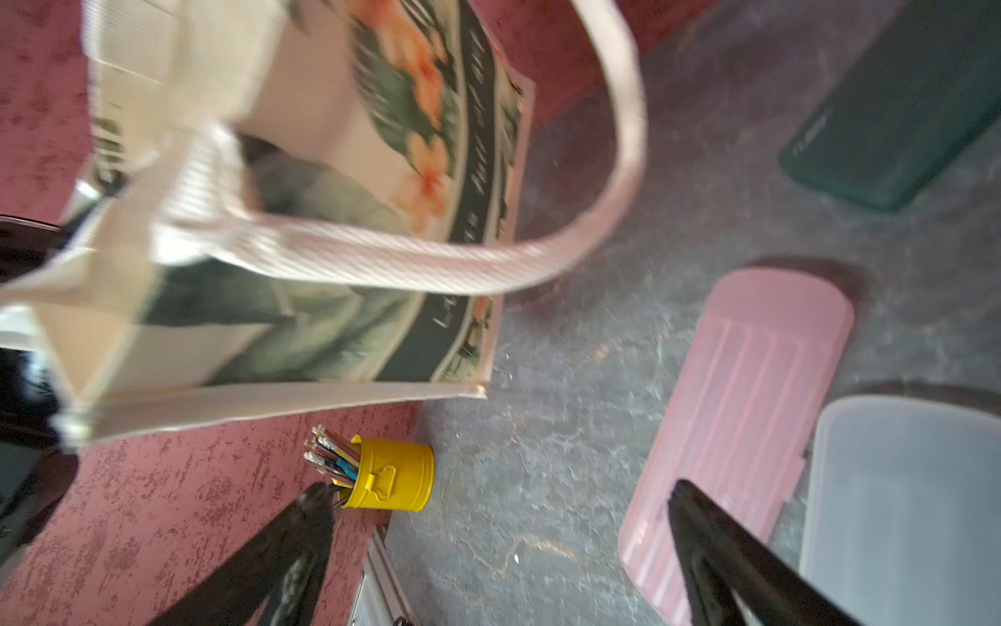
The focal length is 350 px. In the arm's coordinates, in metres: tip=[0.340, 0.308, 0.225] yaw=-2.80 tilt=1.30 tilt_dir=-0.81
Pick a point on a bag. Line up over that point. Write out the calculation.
Bag: pixel (269, 240)
Where the gripper would land: (806, 544)
Error right in the picture ≈ -0.015 m
Error up in the picture ≈ 0.063 m
Picture right, in the arm's axes = (cos(yaw), sin(yaw)) = (cos(-2.80), sin(-2.80)) = (-0.942, -0.335)
Picture up, in the arm's axes = (-sin(yaw), cos(yaw)) = (0.335, -0.942)
Move = error right * picture right + error up * picture up = -0.015 * (-0.942, -0.335) + 0.063 * (0.335, -0.942) = (0.035, -0.054) m
Target = tip + move = (0.340, 0.308) + (0.035, -0.054) = (0.375, 0.254) m
Length of the move = sqrt(0.035^2 + (-0.054)^2) = 0.064 m
Lined up before the move (within 0.02 m)? 0.064 >= 0.02, so no
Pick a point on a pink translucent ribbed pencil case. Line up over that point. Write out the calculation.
Pink translucent ribbed pencil case: pixel (773, 331)
Where the gripper would land: (806, 544)
Error right in the picture ≈ 0.032 m, ignoring height (the point only appears left of the landing spot because of the viewpoint)
Error up in the picture ≈ 0.105 m
Picture right, in the arm's axes = (cos(yaw), sin(yaw)) = (cos(-2.80), sin(-2.80)) = (-0.942, -0.335)
Picture up, in the arm's axes = (-sin(yaw), cos(yaw)) = (0.335, -0.942)
Move = error right * picture right + error up * picture up = 0.032 * (-0.942, -0.335) + 0.105 * (0.335, -0.942) = (0.005, -0.110) m
Target = tip + move = (0.340, 0.308) + (0.005, -0.110) = (0.345, 0.198) m
Length of the move = sqrt(0.005^2 + (-0.110)^2) = 0.110 m
Lined up before the move (within 0.02 m)? 0.110 >= 0.02, so no
